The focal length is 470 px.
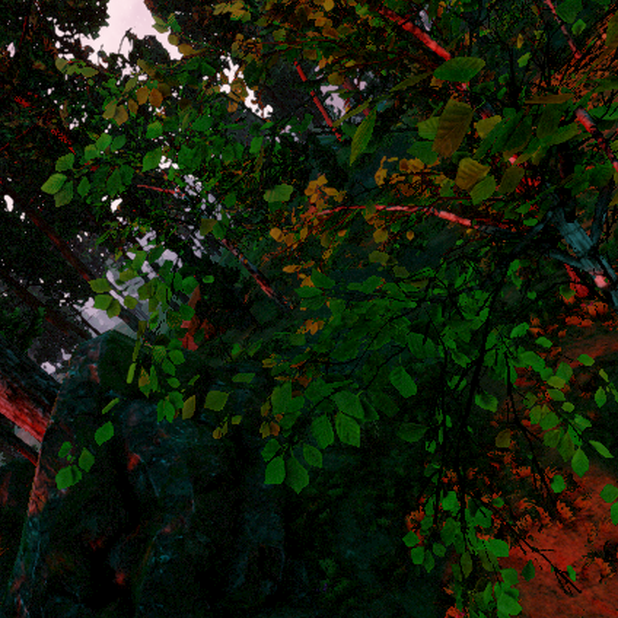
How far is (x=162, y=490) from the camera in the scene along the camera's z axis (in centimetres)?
759

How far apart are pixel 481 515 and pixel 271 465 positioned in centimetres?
108

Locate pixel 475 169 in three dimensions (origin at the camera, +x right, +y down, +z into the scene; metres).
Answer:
(0.82, -0.68, 2.38)

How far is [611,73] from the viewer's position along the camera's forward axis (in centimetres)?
1863

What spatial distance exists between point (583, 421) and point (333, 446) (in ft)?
24.9

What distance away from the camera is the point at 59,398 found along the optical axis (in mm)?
9220

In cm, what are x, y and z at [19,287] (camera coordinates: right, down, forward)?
(-2545, -173, 4038)

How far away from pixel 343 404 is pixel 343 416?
1.21 feet

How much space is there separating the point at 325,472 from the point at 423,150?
7.02m

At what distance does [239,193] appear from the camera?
63.0ft

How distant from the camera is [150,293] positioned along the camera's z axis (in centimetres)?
220

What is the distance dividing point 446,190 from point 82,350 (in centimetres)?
924

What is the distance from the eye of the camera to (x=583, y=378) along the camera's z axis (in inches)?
307

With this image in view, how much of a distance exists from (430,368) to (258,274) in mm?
11857

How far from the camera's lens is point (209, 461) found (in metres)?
8.22

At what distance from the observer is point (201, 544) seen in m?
7.03

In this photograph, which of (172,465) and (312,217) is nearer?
(312,217)

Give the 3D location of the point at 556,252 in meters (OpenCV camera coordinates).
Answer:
(2.28, -0.50, 4.43)

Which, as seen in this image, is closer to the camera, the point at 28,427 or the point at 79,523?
the point at 79,523

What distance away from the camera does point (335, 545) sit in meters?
7.32

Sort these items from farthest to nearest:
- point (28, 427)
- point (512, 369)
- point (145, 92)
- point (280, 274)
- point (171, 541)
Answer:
point (280, 274) > point (28, 427) > point (171, 541) > point (145, 92) > point (512, 369)

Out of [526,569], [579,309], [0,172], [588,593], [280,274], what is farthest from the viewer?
[0,172]

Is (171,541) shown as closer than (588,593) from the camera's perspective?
No
